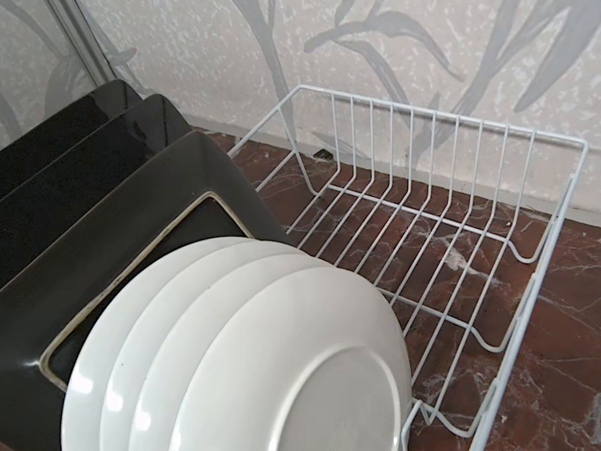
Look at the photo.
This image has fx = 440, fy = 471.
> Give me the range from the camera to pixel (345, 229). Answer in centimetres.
53.0cm.
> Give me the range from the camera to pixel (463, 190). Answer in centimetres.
52.9cm.
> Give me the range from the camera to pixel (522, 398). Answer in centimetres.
34.4cm.
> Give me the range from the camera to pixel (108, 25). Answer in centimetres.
80.5cm.
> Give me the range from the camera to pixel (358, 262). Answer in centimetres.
49.1cm.
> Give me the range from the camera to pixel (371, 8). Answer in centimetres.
50.6cm.
